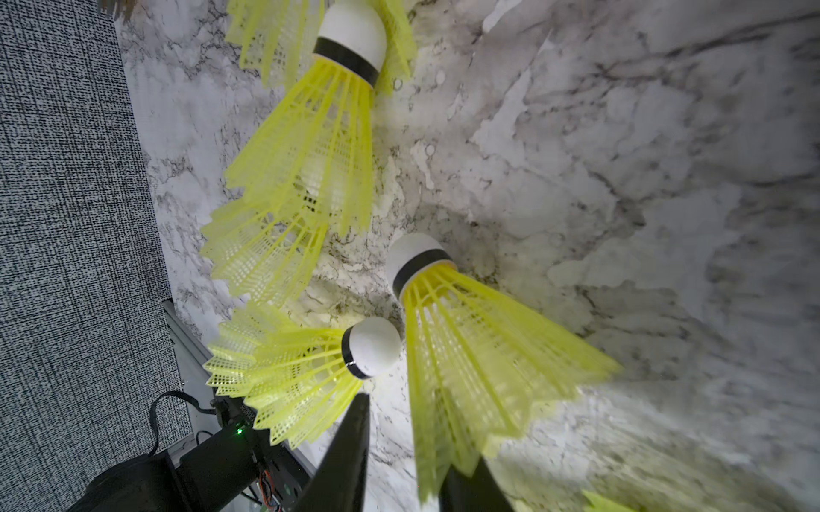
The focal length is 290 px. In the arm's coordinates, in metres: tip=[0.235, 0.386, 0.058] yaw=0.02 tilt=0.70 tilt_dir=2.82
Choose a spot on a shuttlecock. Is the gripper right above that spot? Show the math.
Shuttlecock: pixel (297, 372)
Spot straight below the gripper: (464, 348)
Gap right in the image ~ -0.073 m
Gap up in the image ~ -0.024 m
Image right, in the arm's axes = (cos(yaw), sin(yaw)) = (cos(0.02), sin(0.02)) = (1.000, 0.020)
Image up, in the arm's axes = (-sin(yaw), cos(yaw)) = (-0.020, 1.000)
Move = gap right * image right + gap up * image up = -0.073 * (1.000, 0.020) + (-0.024) * (-0.020, 1.000) = (-0.073, -0.025) m
Goal = tip + move = (0.235, 0.386) + (-0.073, -0.025) = (0.162, 0.361) m
Length of the move = sqrt((-0.073)**2 + (-0.025)**2) = 0.077 m
Lined up (within 0.02 m)? 0.077 >= 0.02, so no
